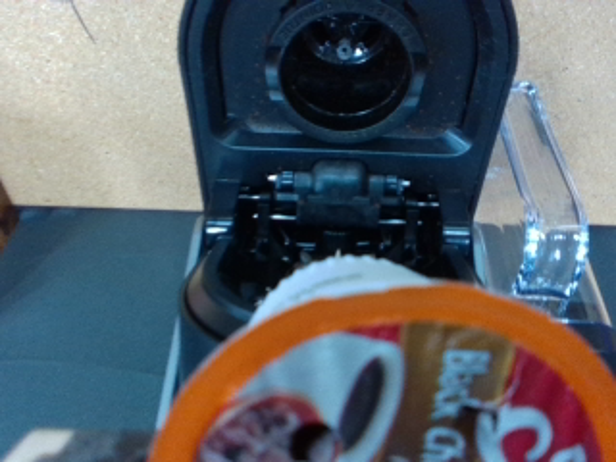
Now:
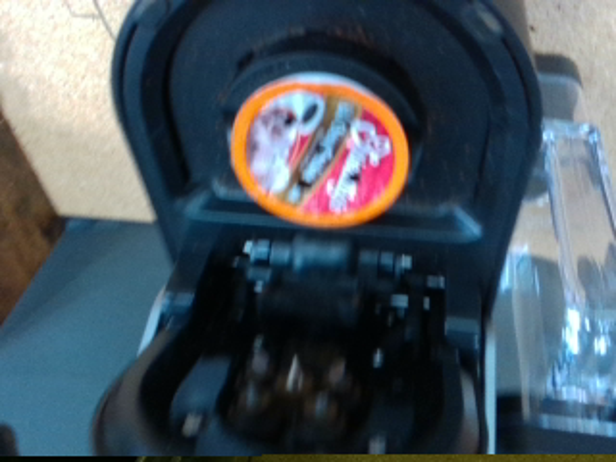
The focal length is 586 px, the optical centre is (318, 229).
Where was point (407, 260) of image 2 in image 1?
[406, 182]
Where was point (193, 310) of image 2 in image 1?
[235, 228]
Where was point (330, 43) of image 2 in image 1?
out of view
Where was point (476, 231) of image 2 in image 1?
[464, 146]
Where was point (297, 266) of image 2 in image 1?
[319, 187]
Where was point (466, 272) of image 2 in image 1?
[454, 185]
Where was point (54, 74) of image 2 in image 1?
[19, 58]
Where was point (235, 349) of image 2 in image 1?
[272, 255]
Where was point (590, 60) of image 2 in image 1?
hidden
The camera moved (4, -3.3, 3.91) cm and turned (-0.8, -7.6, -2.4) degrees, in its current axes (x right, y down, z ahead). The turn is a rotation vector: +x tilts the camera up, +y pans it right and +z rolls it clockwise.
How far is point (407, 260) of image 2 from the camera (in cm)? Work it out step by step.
Same point in image 1: (406, 182)
Lens distortion: small
With the camera's turn undone = (406, 182) rotated by (0.8, 7.6, 2.4) degrees = (490, 178)
Parallax in x = 490 - 407 = 83 px
Pixels from centre = 490 - 318 = 172 px
Depth = (focal length * move right - pixels from centre * move ahead) / parallax = (586 * 4 - 172 * 3.91) / 83 = (2344 - 672.52) / 83 = 1671.48 / 83 = 20.1 cm
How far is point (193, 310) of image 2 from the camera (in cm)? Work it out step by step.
Same point in image 1: (235, 228)
Lens distortion: small
With the camera's turn undone = (235, 228) rotated by (0.8, 7.6, 2.4) degrees = (314, 218)
Parallax in x = 314 - 193 = 121 px
Pixels from centre = 314 - 318 = -4 px
Depth = (focal length * move right - pixels from centre * move ahead) / parallax = (586 * 4 - (-4) * 3.91) / 121 = (2344 - (-15.64)) / 121 = 2359.64 / 121 = 19.5 cm
